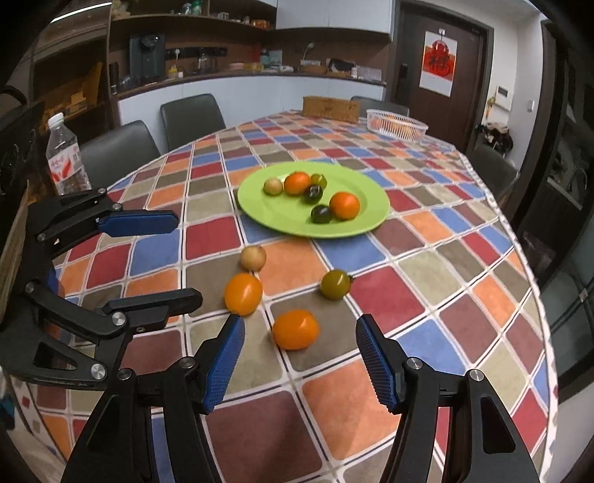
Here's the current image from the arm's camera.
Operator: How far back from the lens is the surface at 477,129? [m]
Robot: about 1.415 m
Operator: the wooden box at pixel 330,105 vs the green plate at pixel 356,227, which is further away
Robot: the wooden box
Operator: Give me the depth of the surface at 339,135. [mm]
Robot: about 656 mm
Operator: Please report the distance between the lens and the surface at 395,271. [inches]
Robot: about 9.4 in
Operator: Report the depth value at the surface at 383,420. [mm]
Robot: about 130 mm
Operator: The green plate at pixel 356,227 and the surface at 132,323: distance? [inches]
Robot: about 9.4 in
